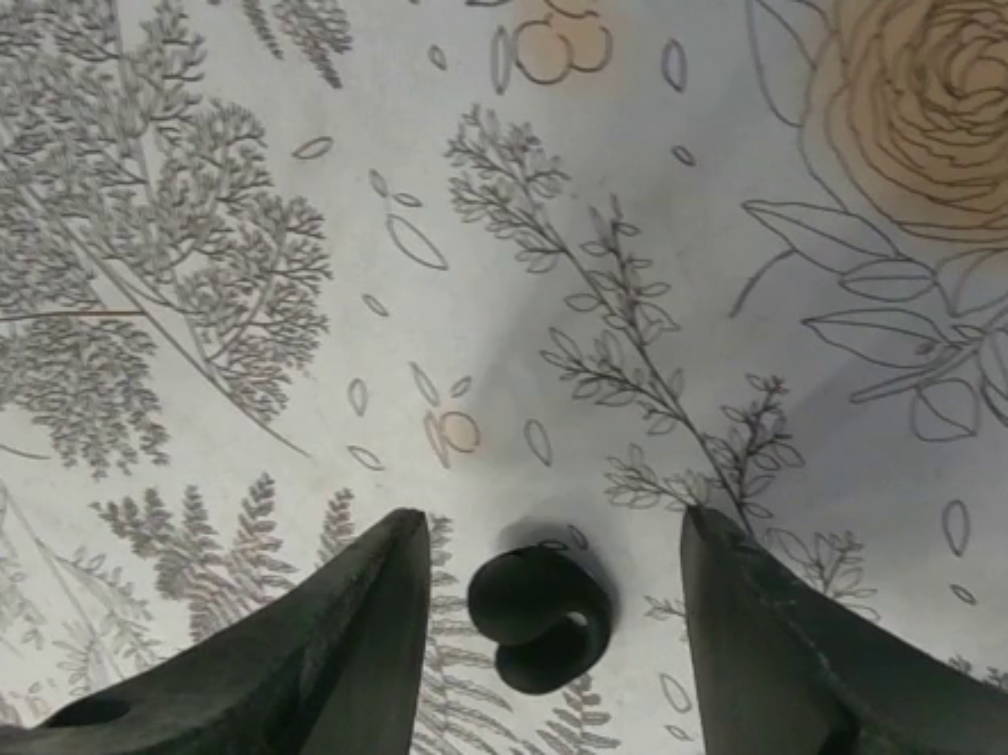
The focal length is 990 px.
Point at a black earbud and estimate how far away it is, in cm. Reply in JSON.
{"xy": [540, 601], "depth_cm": 15.9}
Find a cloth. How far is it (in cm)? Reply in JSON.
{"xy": [212, 201], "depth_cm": 16.0}
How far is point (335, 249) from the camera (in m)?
0.155
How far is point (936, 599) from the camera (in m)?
0.141
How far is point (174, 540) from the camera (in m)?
0.207
